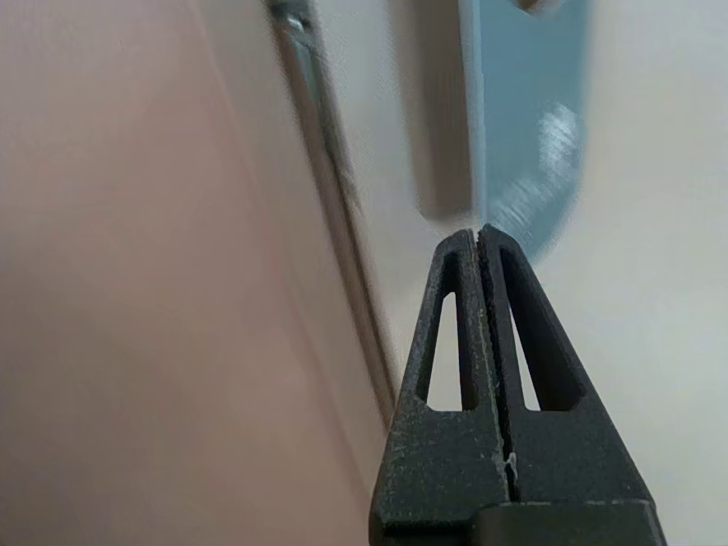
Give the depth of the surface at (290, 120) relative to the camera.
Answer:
304 mm
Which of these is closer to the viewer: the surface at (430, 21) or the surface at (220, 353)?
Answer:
The surface at (430, 21)
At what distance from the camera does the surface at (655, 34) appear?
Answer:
286 mm
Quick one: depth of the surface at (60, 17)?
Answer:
263 mm
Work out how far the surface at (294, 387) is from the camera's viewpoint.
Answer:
444 mm
